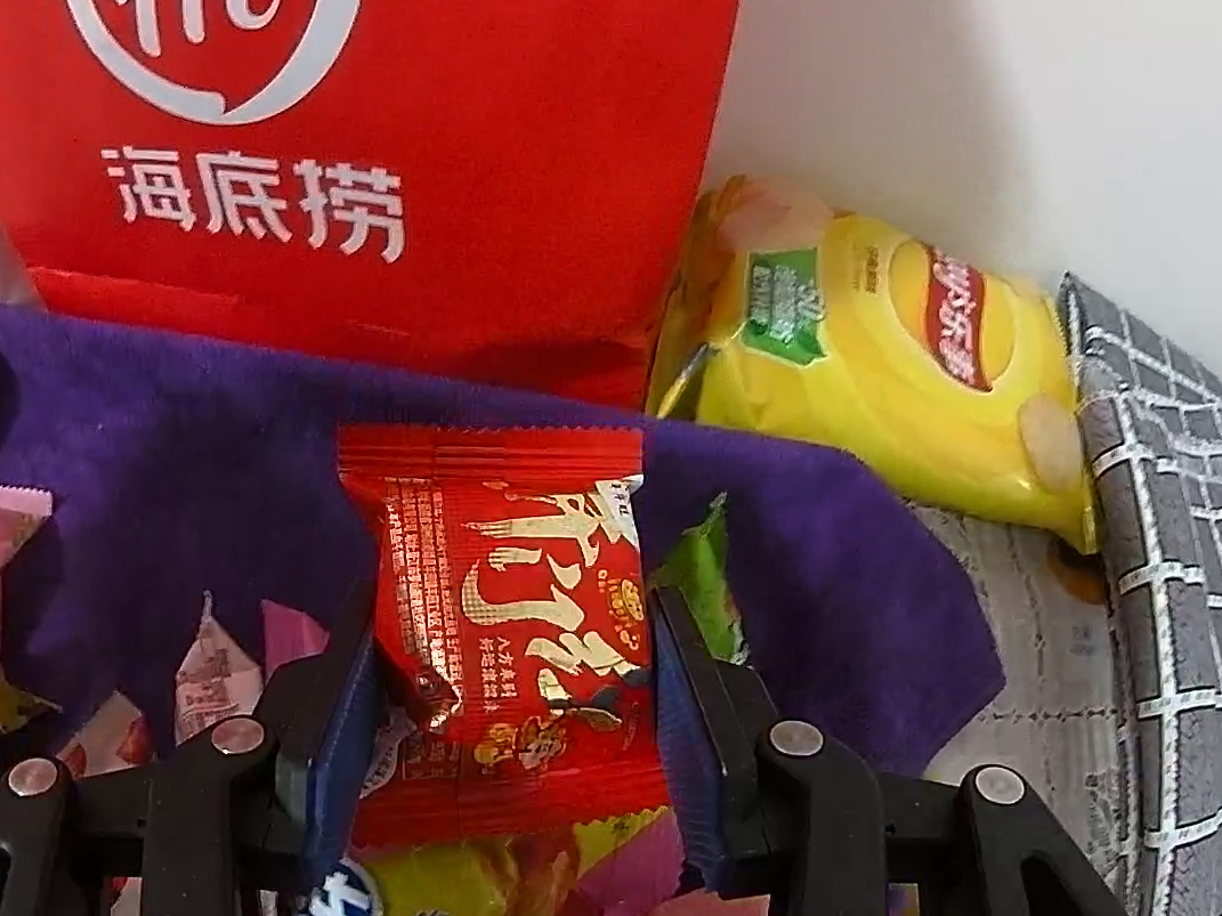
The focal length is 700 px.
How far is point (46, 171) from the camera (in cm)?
16.9
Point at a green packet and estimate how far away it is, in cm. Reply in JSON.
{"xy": [696, 562], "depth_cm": 13.5}
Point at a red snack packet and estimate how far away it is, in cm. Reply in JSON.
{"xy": [512, 629], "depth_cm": 10.0}
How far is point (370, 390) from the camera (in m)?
0.201
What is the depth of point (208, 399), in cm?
21.3
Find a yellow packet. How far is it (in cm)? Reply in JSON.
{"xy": [810, 321], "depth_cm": 20.4}
